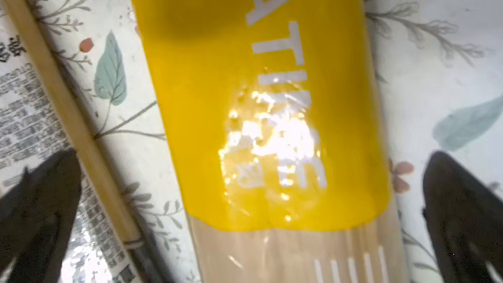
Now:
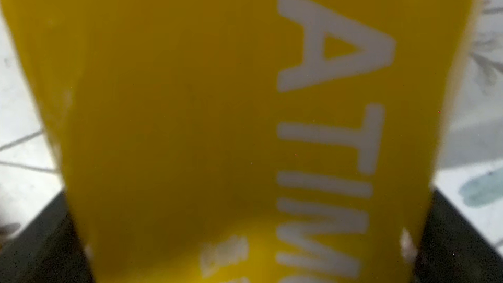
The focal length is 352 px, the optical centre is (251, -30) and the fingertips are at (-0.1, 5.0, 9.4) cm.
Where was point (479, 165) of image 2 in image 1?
[439, 110]
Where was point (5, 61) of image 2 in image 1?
[132, 57]
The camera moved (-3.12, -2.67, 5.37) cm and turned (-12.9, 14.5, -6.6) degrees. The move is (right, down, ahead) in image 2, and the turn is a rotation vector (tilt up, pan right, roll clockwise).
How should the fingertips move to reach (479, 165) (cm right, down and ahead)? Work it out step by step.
Same point in image 1: (439, 110)
Lens distortion: small
Corrected for the turn = (439, 110) rotated by (12.9, -14.5, 6.6) degrees = (318, 29)
Shift in x = 318 - 479 = -161 px
Pixels from centre = 318 - 251 = 67 px
Depth = (focal length * move right - pixels from centre * move ahead) / shift = (352 * (-3.12) - 67 * 5.37) / (-161) = (-1098.24 - 359.79) / (-161) = -1458.03 / (-161) = 9.1 cm
Right of the camera ≈ 5.9 cm
Down from the camera ≈ 4.7 cm
From the fingertips = (right, down, depth) - fingertips = (5.9, 4.7, 9.1) - (-0.1, 5.0, 9.4) = (6.0, -0.3, -0.3) cm
Would the fingertips close on that exact spot? no
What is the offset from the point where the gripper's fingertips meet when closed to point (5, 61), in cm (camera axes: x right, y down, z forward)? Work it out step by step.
Same point in image 1: (132, 57)
Lens distortion: small
Corrected for the turn = (132, 57) rotated by (12.9, -14.5, 6.6) degrees = (20, -39)
Shift in y = -39 - 61 = -100 px
Pixels from centre = -39 - (-30) = -9 px
Depth = (focal length * move down - pixels from centre * move ahead) / shift = (352 * (-2.67) - (-9) * 5.37) / (-100) = (-939.84 - (-48.33)) / (-100) = -891.51 / (-100) = 8.9 cm
Right of the camera = (x - centre x) * depth / focal length = (5 - 251) * 8.9 / 352 = -6.2 cm
Down from the camera = (y - centre y) * depth / focal length = (61 - (-30)) * 8.9 / 352 = 2.3 cm
From the fingertips = (right, down, depth) - fingertips = (-6.2, 2.3, 8.9) - (-0.1, 5.0, 9.4) = (-6.1, -2.7, -0.5) cm
Would the fingertips close on that exact spot? no
